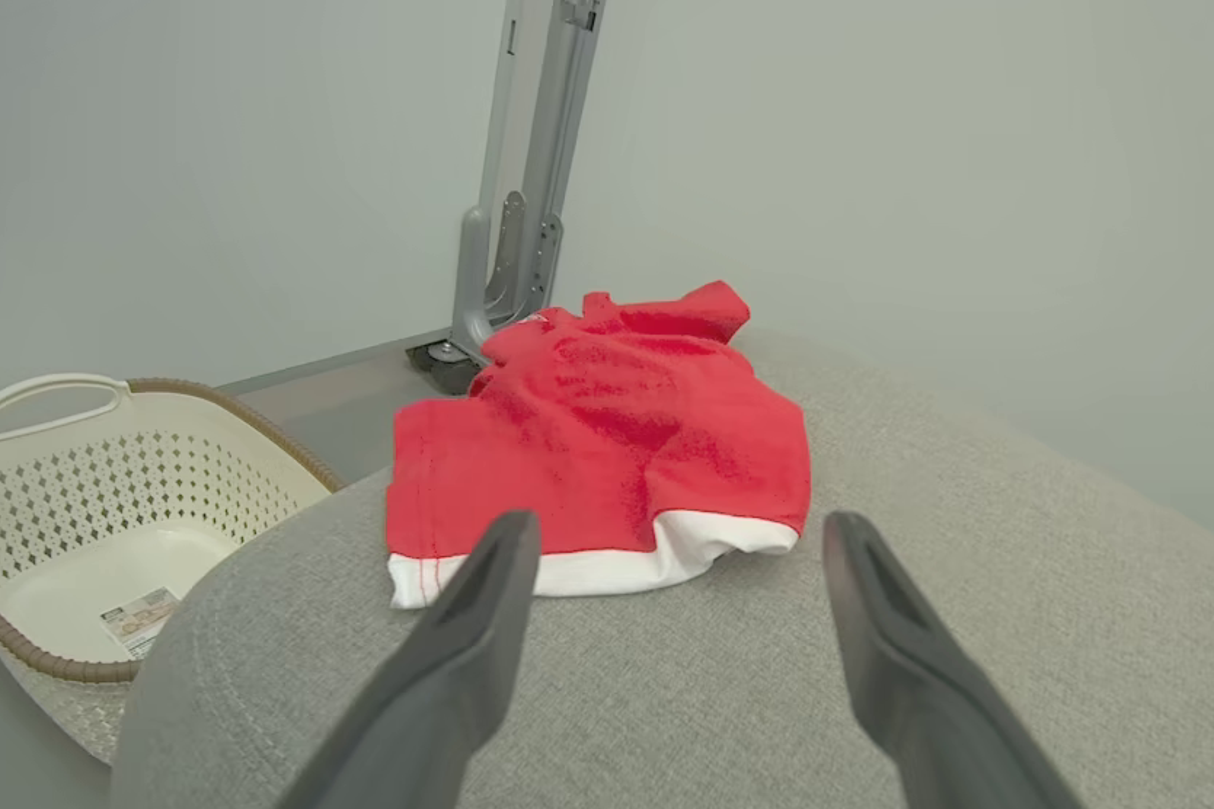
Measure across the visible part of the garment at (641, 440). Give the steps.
Real size: about 19.0 cm
Opposite edges: (394, 462), (804, 426)
Size in the image = sqrt((804 - 394)^2 + (462 - 426)^2) = 412 px
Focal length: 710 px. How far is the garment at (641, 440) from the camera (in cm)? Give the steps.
Distance = focal length * real size / size in the image = 710 * 19.0 / 412 = 32.7 cm
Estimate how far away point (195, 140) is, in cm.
59.9
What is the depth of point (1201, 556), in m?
0.41
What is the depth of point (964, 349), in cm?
78.6
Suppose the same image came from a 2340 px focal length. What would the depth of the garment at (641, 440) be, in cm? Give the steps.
Distance = focal length * real size / size in the image = 2340 * 19.0 / 412 = 107.9 cm
